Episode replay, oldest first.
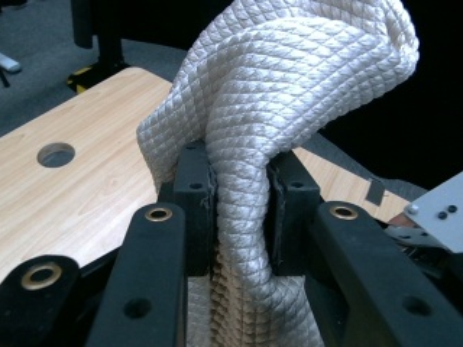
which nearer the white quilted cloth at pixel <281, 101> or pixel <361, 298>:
Pixel <361, 298>
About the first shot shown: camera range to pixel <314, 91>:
89 mm
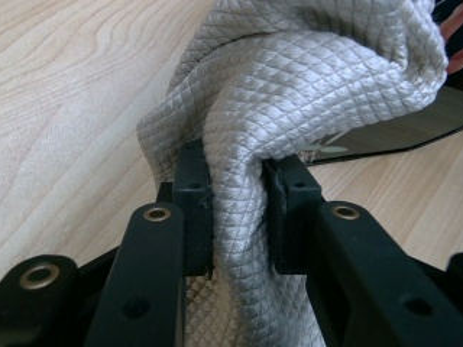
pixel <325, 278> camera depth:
75 mm
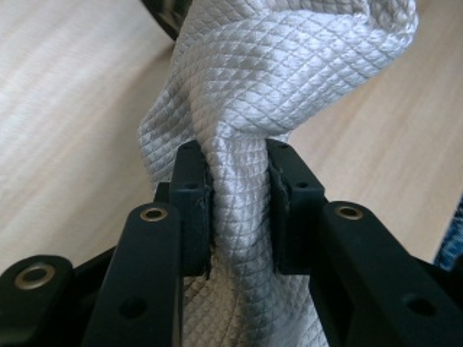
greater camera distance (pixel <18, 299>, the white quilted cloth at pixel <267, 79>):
The white quilted cloth at pixel <267, 79>
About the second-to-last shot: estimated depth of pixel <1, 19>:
143 mm
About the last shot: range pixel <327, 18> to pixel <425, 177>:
139 mm
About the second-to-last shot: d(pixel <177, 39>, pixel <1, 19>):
87 mm
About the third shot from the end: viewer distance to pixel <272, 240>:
89 mm
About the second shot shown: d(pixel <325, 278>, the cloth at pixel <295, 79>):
51 mm
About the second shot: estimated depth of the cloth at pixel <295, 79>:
86 mm
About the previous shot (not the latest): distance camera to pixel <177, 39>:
176 mm
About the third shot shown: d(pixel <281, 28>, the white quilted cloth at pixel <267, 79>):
15 mm
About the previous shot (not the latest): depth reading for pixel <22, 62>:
141 mm
